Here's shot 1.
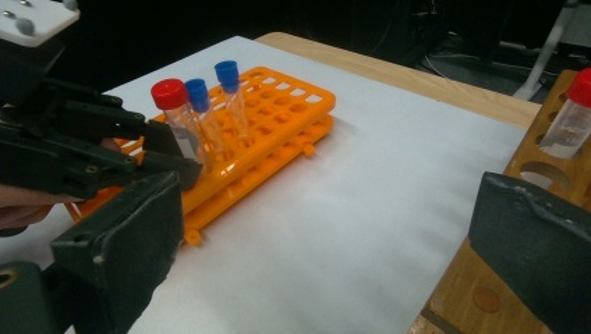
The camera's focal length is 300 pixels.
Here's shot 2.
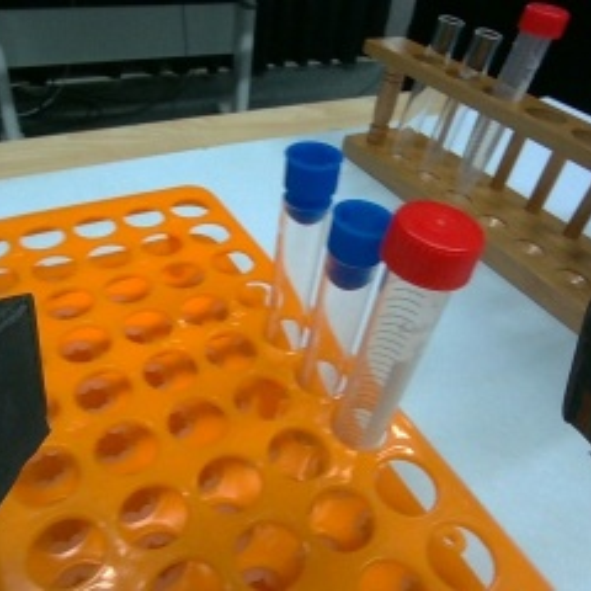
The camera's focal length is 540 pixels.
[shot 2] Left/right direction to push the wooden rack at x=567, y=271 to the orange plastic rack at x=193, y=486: left.
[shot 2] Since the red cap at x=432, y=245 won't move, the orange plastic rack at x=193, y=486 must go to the right in the image to meet it.
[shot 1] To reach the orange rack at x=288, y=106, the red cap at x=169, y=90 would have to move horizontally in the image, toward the right.
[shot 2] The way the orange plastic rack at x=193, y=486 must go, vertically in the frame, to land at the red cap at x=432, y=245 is up.
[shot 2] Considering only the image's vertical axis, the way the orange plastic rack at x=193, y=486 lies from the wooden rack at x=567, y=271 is down.
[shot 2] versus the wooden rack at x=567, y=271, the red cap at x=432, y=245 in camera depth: closer
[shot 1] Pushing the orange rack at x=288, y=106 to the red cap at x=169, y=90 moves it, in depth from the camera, closer
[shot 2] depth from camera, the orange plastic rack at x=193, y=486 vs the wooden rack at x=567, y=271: closer
